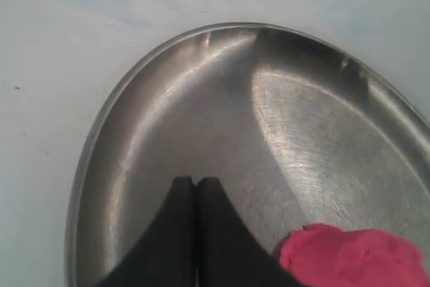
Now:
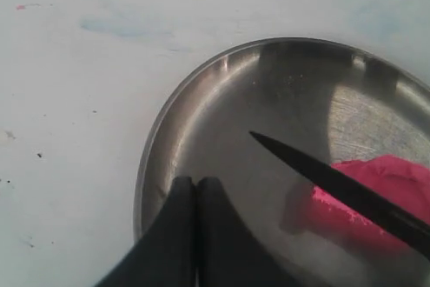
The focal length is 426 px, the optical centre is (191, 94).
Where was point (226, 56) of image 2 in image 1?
[195, 35]
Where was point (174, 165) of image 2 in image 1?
[124, 168]
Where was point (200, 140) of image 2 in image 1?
[157, 137]
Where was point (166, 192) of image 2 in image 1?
[111, 204]
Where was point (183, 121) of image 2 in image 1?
[138, 111]
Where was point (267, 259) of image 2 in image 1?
on the gripper
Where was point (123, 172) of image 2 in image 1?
[53, 173]
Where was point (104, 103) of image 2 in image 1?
[33, 78]
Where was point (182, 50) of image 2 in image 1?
[139, 23]
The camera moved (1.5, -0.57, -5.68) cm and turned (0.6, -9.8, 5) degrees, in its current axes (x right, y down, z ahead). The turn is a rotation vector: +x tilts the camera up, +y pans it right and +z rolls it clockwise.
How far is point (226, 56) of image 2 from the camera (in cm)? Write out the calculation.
Same point in image 1: (195, 35)
Lens distortion: small
Corrected for the turn = (195, 35) rotated by (-0.6, 9.8, -5) degrees = (263, 35)
Disparity in x = 263 - 226 = 37 px
Pixels from centre = 263 - 191 = 72 px
Depth = (focal length * move right - pixels from centre * move ahead) / disparity = (426 * 1.5 - 72 * (-5.68)) / 37 = (639 - (-408.96)) / 37 = 1047.96 / 37 = 28.3 cm
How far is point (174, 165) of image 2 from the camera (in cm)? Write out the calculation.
Same point in image 1: (124, 168)
Lens distortion: small
Corrected for the turn = (124, 168) rotated by (-0.6, 9.8, -5) degrees = (204, 174)
Disparity in x = 204 - 174 = 30 px
Pixels from centre = 204 - 191 = 13 px
Depth = (focal length * move right - pixels from centre * move ahead) / disparity = (426 * 1.5 - 13 * (-5.68)) / 30 = (639 - (-73.84)) / 30 = 712.84 / 30 = 23.8 cm
